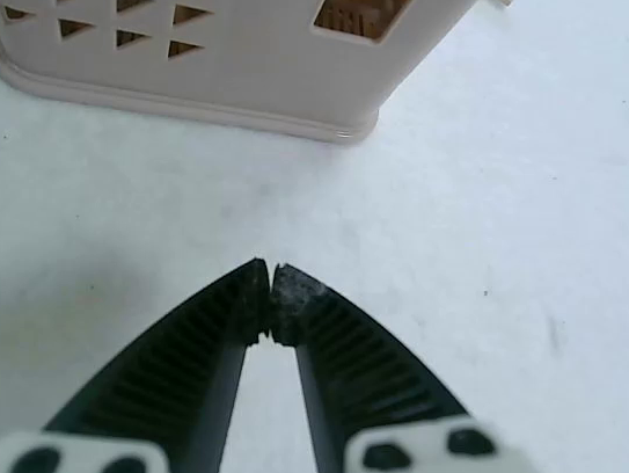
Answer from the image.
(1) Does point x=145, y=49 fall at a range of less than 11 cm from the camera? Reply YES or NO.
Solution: NO
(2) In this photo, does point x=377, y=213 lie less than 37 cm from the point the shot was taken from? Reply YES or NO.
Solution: YES
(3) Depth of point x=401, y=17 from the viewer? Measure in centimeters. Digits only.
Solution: 15.3
